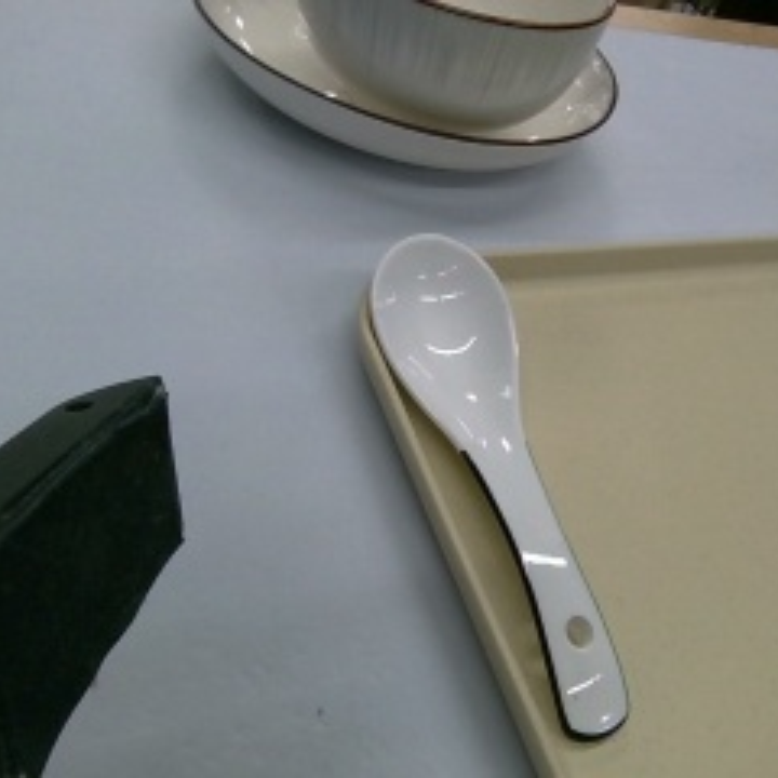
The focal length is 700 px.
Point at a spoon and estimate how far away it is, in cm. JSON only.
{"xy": [487, 416], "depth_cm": 18.5}
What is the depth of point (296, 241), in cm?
23.0
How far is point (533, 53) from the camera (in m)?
0.221
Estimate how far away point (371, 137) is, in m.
0.244
